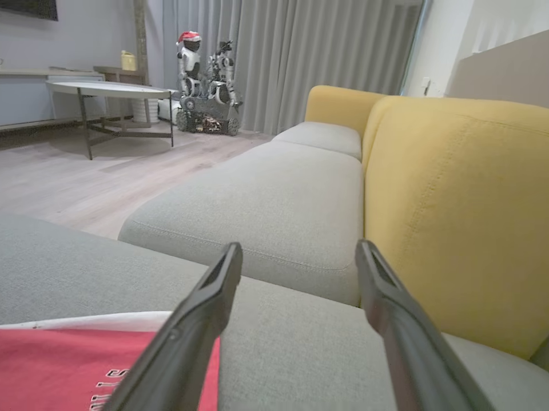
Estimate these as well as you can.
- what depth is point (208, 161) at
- Approximately 234.5 centimetres.
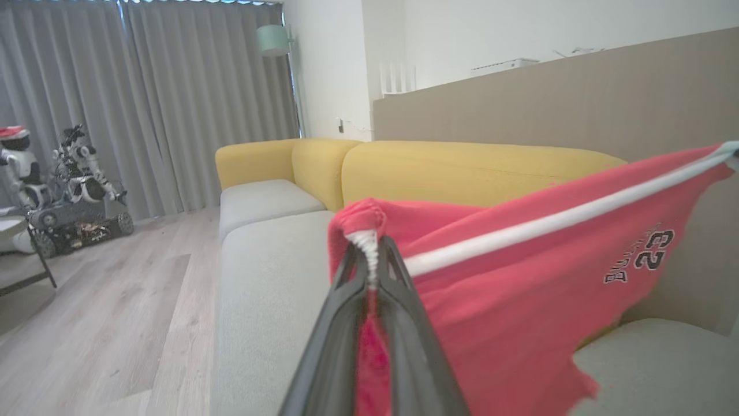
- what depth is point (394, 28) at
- Approximately 160.7 centimetres.
